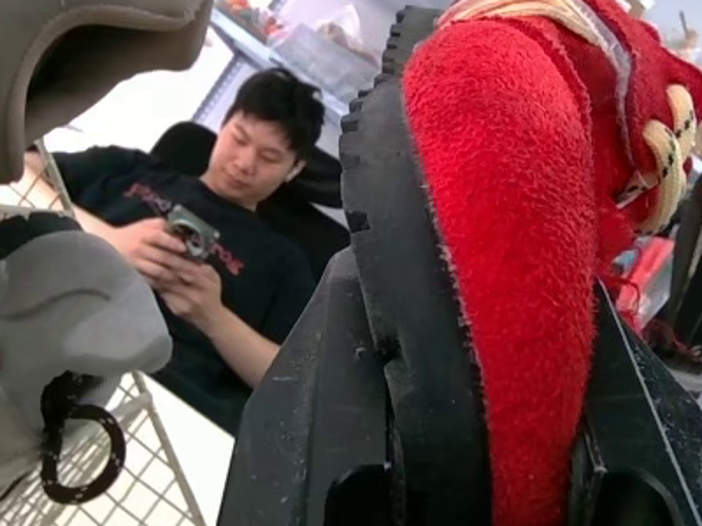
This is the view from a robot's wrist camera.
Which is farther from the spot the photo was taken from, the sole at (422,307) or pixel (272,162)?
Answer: Pixel (272,162)
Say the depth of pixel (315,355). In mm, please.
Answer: 68 millimetres
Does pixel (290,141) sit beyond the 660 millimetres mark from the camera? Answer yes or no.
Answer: Yes
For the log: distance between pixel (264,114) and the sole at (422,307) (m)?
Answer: 1.190 metres
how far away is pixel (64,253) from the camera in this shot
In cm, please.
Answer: 23.1 centimetres
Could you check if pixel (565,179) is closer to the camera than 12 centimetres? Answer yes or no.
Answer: Yes
